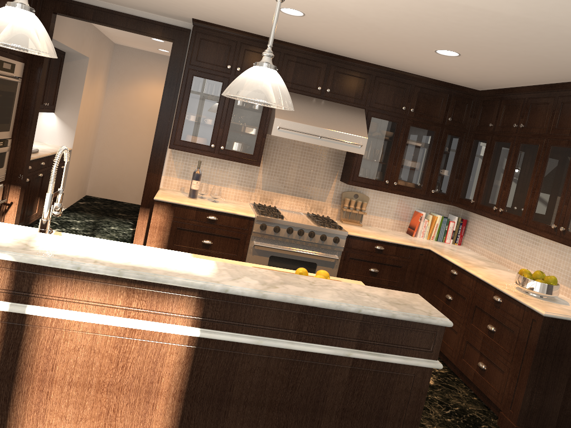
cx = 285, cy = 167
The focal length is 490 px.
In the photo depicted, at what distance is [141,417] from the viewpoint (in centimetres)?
189

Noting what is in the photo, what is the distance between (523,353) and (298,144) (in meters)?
2.82

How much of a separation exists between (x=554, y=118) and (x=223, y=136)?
291 cm

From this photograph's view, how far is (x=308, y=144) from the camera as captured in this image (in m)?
5.26

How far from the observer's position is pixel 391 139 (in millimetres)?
5108

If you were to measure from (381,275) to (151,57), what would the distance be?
550cm

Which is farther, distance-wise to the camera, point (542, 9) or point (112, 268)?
point (542, 9)

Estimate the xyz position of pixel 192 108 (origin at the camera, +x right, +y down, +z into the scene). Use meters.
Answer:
(-0.89, -0.57, 4.74)

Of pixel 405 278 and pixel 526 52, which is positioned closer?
pixel 526 52

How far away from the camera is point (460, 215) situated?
5647 mm

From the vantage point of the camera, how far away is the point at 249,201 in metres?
5.22

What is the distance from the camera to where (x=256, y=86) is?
1980mm

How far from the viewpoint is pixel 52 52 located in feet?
6.35

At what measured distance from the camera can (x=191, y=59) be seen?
15.4 ft

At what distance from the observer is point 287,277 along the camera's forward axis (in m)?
2.15

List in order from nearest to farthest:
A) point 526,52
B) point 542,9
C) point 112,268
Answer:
1. point 112,268
2. point 542,9
3. point 526,52

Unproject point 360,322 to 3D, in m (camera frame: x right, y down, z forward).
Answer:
(0.30, 0.63, 2.00)

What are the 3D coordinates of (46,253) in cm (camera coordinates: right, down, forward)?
(-87, 31, 180)

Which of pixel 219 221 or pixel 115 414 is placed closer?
pixel 115 414

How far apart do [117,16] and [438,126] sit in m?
3.43

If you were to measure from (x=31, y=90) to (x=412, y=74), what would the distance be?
377 centimetres

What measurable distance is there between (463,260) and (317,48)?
245cm

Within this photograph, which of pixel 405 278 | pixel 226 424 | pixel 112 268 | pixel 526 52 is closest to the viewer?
pixel 112 268
